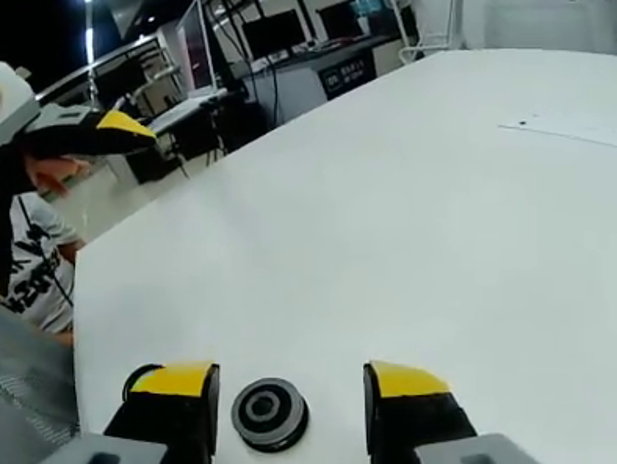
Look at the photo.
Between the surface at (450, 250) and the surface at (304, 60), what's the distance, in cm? About 209.4 cm.
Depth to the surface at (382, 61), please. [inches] Roughly 84.4 in from the viewpoint.
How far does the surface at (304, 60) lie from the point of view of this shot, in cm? It's roughly 198.9 cm from the lens.
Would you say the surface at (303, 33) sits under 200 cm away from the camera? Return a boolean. False
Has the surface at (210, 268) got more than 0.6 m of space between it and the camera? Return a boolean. False
